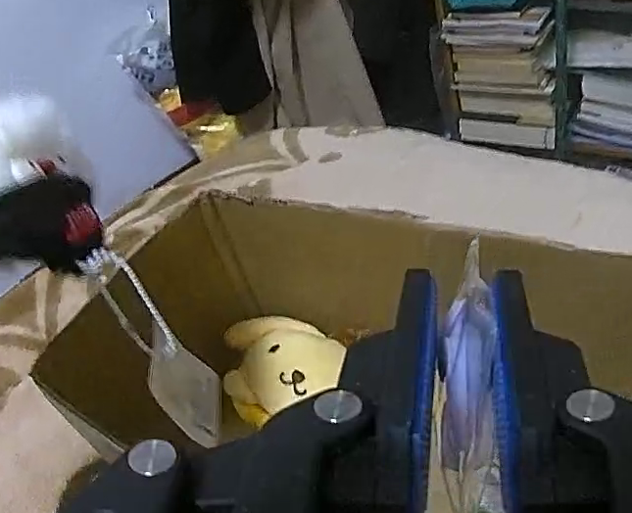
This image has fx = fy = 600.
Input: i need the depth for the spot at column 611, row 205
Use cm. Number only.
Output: 41.5
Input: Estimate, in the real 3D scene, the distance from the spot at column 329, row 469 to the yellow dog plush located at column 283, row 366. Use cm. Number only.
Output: 23.0
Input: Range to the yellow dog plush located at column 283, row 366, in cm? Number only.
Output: 30.3
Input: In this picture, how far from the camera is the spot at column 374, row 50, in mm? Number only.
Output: 1171
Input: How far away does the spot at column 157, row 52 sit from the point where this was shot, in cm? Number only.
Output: 118.1
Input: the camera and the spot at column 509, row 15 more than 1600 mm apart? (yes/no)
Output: no
